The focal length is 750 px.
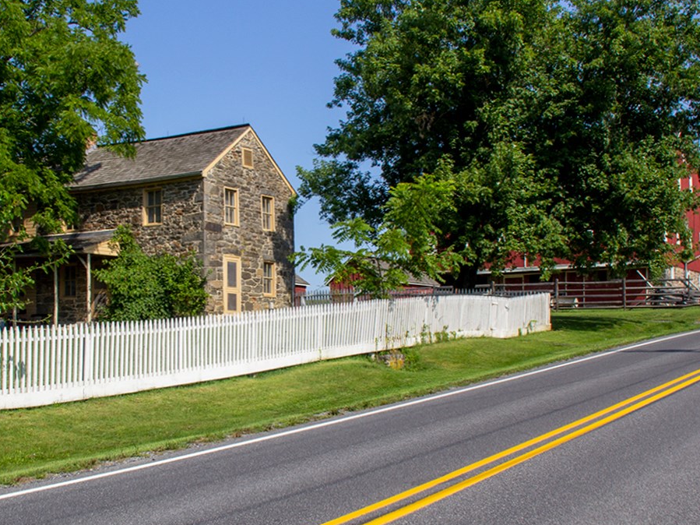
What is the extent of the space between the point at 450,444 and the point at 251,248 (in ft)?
67.6

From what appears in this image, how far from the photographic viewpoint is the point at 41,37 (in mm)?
22240

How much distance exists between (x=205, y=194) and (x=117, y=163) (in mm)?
5558

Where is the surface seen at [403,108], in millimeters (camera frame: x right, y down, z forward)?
(2045, -5856, 28670)

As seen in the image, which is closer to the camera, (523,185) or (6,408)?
(6,408)

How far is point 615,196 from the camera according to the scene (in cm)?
2884

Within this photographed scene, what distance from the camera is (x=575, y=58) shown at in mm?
30713

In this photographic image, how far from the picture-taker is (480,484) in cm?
755

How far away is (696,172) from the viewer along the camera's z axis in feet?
110

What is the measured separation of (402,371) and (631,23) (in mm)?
19480

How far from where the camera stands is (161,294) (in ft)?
85.4

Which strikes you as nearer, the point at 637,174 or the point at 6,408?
the point at 6,408

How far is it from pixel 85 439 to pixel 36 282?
18.6 m

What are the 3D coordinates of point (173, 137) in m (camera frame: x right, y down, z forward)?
(-7.29, -5.15, 31.04)

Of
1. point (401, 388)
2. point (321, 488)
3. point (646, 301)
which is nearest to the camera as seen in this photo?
point (321, 488)

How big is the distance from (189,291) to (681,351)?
15.6 metres

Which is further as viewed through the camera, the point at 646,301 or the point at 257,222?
the point at 646,301

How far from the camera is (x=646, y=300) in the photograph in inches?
1692

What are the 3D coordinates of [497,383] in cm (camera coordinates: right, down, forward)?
(311, 256, 1593)

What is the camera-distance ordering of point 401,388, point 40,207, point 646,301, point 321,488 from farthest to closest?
point 646,301
point 40,207
point 401,388
point 321,488

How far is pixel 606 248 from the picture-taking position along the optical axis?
29.7m

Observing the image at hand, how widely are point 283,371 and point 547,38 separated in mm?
20368

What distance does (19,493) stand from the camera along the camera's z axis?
808cm
